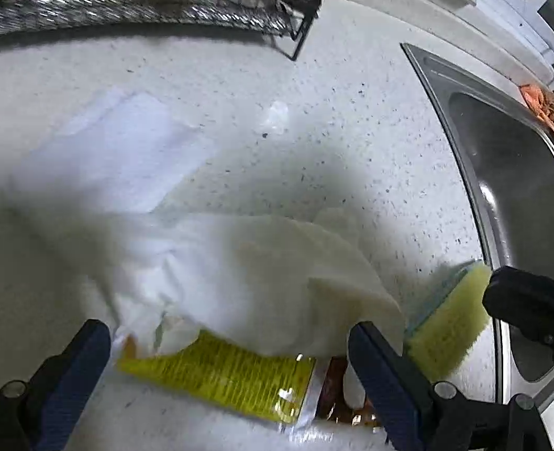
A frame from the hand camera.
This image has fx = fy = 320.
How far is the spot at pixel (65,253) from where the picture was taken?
12.2 centimeters
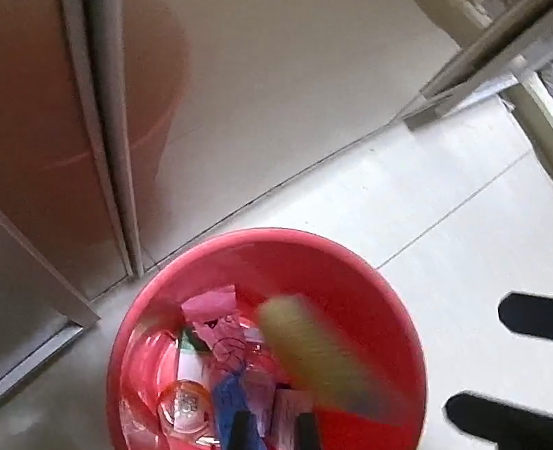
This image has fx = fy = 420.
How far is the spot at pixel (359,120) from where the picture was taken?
43.5 centimeters
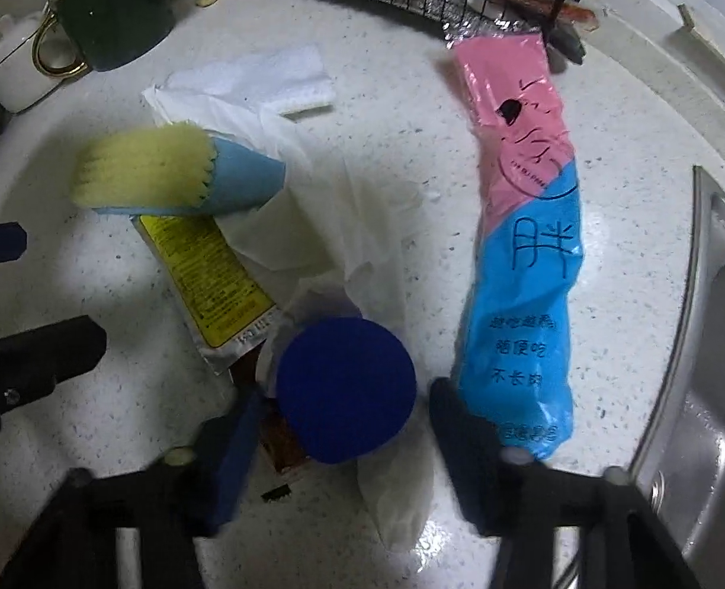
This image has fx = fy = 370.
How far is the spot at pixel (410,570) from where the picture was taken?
10.6 centimeters
